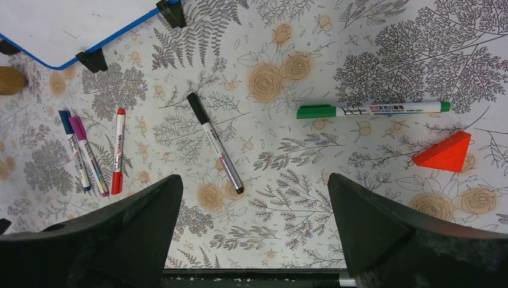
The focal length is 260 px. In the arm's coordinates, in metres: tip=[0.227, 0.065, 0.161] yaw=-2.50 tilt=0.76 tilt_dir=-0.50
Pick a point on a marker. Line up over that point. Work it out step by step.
Marker: at (321, 110)
Where the gripper would land: (308, 137)
Gap right in the picture ≈ 0.016 m
Gap up in the picture ≈ 0.031 m
Picture right, in the arm's axes = (cos(yaw), sin(yaw)) = (cos(-2.50), sin(-2.50)) = (-0.801, -0.598)
Picture up, in the arm's axes = (-sin(yaw), cos(yaw)) = (0.598, -0.801)
Move = gap right × picture right + gap up × picture up = 0.016 × (-0.801, -0.598) + 0.031 × (0.598, -0.801) = (0.006, -0.034) m
Goal = tip + move = (0.227, 0.065) + (0.006, -0.034) = (0.233, 0.031) m
Length of the move = √(0.006² + (-0.034)²) = 0.035 m
Lined up to begin with (within 0.02 m)? 0.035 ≥ 0.02, so no
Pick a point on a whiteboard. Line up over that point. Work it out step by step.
Whiteboard: at (55, 29)
Where the gripper would land: (308, 137)
Gap right in the picture ≈ -0.319 m
Gap up in the picture ≈ 0.135 m
Picture right, in the arm's axes = (cos(yaw), sin(yaw)) = (cos(-2.50), sin(-2.50)) = (-0.801, -0.598)
Picture up, in the arm's axes = (-sin(yaw), cos(yaw)) = (0.598, -0.801)
Move = gap right × picture right + gap up × picture up = -0.319 × (-0.801, -0.598) + 0.135 × (0.598, -0.801) = (0.336, 0.083) m
Goal = tip + move = (0.227, 0.065) + (0.336, 0.083) = (0.563, 0.148) m
Length of the move = √(0.336² + 0.083²) = 0.346 m
Lined up to begin with (within 0.02 m)? 0.346 ≥ 0.02, so no
